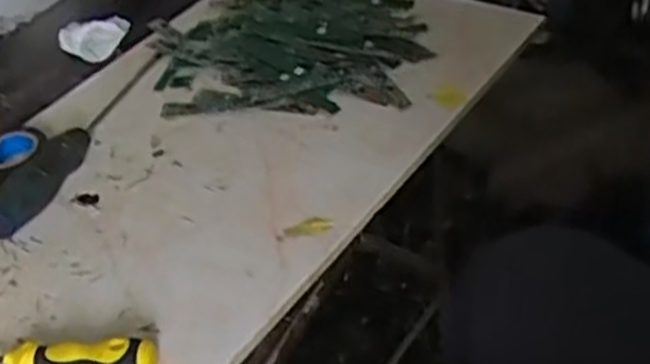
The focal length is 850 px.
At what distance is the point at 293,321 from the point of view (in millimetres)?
503

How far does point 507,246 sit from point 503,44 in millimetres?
222

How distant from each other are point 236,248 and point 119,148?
0.487 feet

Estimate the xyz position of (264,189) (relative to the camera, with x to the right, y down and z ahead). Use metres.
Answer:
(-0.041, 0.005, 0.577)

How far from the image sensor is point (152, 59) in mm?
703

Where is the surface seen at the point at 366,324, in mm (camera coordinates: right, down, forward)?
(48, 167, 997)

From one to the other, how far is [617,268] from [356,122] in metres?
0.221

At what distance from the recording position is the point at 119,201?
58.5 centimetres

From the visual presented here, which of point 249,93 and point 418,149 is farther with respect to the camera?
point 249,93

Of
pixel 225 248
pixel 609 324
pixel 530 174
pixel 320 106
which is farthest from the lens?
pixel 530 174

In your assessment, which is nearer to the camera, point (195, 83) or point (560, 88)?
point (195, 83)

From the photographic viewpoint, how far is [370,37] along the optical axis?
67.8 cm

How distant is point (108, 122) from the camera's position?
2.136ft

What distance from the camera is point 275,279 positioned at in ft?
1.683

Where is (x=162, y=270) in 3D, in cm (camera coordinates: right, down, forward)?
(-10.1, 5.5, 52.8)

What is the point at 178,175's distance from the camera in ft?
1.970

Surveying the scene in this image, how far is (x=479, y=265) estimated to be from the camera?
0.481m

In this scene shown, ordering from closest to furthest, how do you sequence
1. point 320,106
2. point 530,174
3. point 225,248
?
point 225,248 < point 320,106 < point 530,174

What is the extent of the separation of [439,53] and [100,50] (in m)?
0.295

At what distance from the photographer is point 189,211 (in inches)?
22.46

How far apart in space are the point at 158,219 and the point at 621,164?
0.705m

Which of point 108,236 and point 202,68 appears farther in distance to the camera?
point 202,68

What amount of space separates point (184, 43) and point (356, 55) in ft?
0.511
